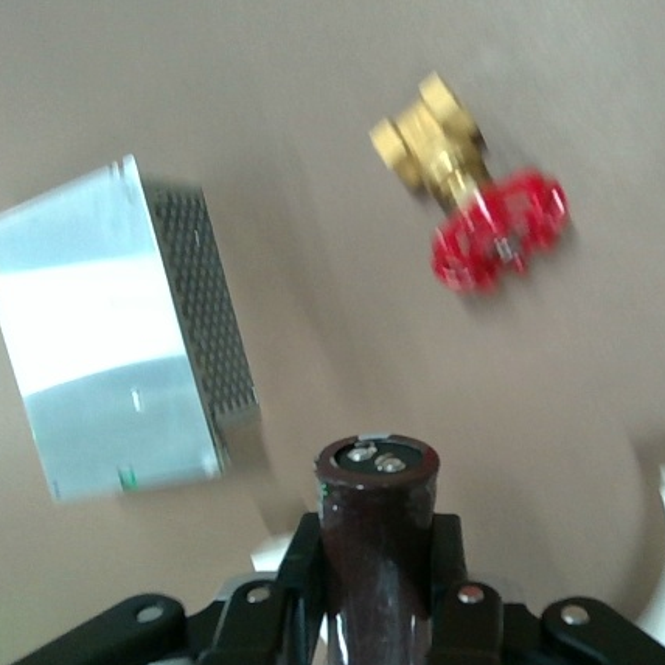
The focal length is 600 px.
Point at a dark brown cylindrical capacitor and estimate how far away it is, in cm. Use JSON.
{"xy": [378, 479], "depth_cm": 13.6}
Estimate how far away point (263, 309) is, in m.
0.273
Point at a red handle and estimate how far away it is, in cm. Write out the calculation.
Location: (513, 218)
Edges: (443, 282), (556, 182)
Size in the image = √((556 - 443)² + (282 - 182)²) = 151 px
True size ≈ 5.0 cm
Distance = focal length × true size / size in the image = 600 × 5.0 / 151 = 19.9 cm
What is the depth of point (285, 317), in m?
0.270
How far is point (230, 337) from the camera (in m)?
0.272
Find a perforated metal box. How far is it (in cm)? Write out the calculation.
Location: (106, 280)
Edges: (79, 180), (165, 484)
Size in the image = √((165 - 79)² + (484 - 180)²) = 316 px
True size ≈ 13.2 cm
Distance = focal length × true size / size in the image = 600 × 13.2 / 316 = 25.1 cm
